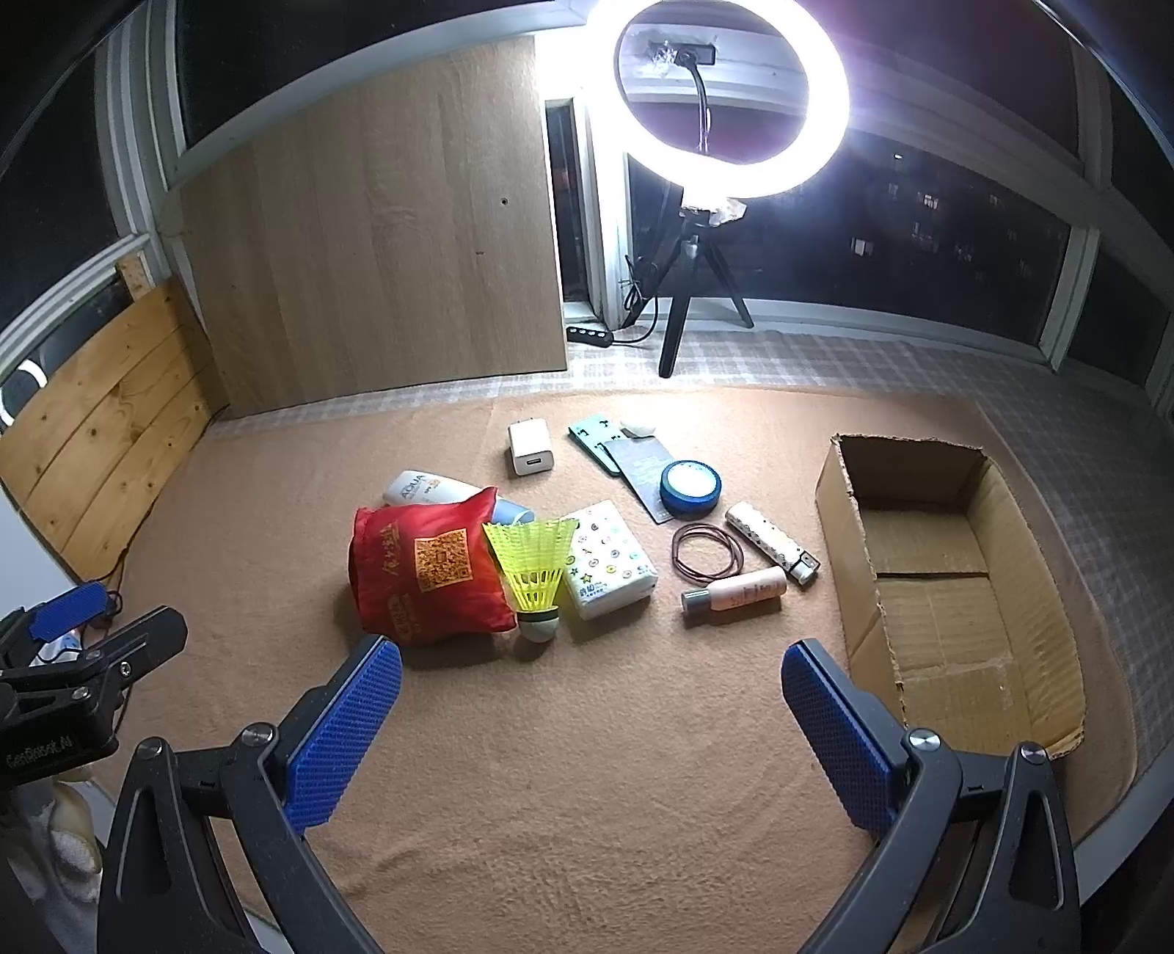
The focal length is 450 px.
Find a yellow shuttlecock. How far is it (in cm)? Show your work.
Location: (536, 569)
Edges: (530, 522), (540, 642)
Span in pixels = sqrt((540 - 530)**2 + (642 - 522)**2) = 120 px
Real span ~ 7.8 cm
Distance = focal length * real span / span in pixels = 450 * 7.8 / 120 = 29.2 cm
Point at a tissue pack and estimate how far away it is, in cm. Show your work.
Location: (613, 558)
Edges: (564, 574), (638, 543)
Span in pixels = sqrt((638 - 564)**2 + (574 - 543)**2) = 80 px
Real span ~ 5.6 cm
Distance = focal length * real span / span in pixels = 450 * 5.6 / 80 = 31.5 cm
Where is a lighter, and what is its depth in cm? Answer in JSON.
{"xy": [771, 544], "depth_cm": 31.7}
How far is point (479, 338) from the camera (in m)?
0.506
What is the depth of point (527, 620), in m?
0.280
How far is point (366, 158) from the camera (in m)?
0.357
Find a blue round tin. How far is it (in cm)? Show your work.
Location: (690, 486)
Edges: (659, 487), (721, 493)
Span in pixels = sqrt((721 - 659)**2 + (493 - 487)**2) = 62 px
Real span ~ 5.1 cm
Distance = focal length * real span / span in pixels = 450 * 5.1 / 62 = 37.0 cm
